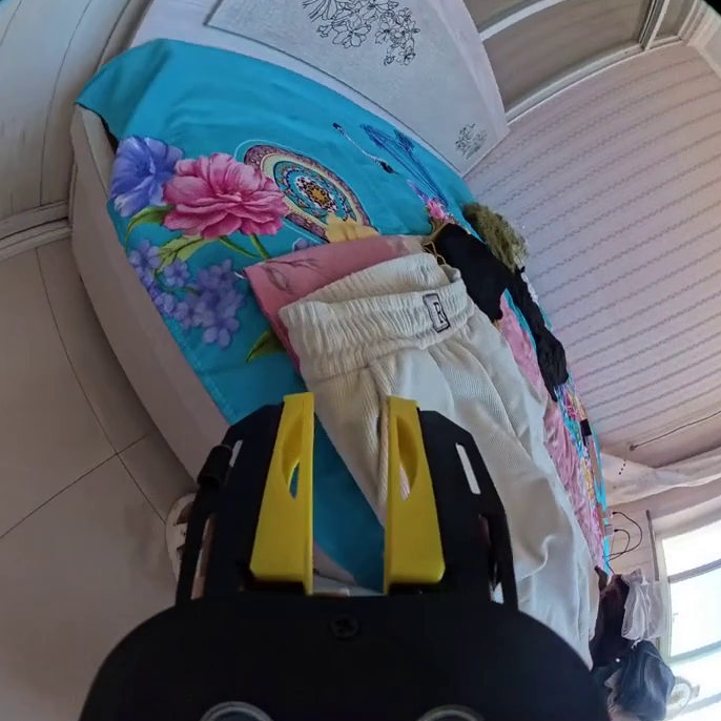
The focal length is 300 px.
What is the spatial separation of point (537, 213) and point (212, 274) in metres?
1.81

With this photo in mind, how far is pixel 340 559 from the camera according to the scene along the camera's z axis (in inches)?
7.88

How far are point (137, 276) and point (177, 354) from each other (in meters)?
0.07

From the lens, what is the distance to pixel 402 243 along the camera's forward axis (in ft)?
1.17

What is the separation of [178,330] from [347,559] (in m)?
0.22

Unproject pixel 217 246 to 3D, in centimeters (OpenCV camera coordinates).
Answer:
(-10.7, -8.9, 20.2)

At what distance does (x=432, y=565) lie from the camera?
57 mm

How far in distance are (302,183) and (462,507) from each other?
0.33 meters

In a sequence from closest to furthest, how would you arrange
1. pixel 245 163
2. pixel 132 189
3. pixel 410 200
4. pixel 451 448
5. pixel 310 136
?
pixel 451 448
pixel 132 189
pixel 245 163
pixel 310 136
pixel 410 200

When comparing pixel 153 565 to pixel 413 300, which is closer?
pixel 413 300

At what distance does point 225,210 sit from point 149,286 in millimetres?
84

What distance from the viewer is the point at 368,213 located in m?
0.36

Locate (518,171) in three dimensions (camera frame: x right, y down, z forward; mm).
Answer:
(885, -1089, 1366)

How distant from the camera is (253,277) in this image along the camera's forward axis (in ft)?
0.63

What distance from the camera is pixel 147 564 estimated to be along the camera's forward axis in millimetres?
371

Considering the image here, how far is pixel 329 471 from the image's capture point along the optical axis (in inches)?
8.19

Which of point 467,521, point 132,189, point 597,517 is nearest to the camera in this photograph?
point 467,521

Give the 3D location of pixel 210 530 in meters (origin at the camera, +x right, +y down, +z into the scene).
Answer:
(-0.039, 0.043, 0.062)

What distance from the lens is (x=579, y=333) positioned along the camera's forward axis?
59.49 inches

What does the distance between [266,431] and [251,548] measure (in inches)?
1.63

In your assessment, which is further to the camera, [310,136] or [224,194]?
[310,136]

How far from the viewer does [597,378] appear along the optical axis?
152.3cm

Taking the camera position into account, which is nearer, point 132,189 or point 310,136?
point 132,189
